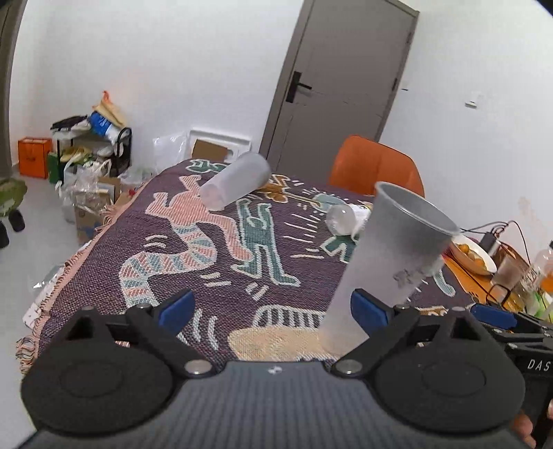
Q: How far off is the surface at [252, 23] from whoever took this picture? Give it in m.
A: 1.329 m
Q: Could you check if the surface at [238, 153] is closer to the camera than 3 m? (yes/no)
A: yes
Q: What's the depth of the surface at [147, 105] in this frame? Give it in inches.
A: 60.9 in
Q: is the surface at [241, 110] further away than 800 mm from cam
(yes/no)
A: yes
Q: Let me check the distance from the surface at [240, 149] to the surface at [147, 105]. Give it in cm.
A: 79.0 cm
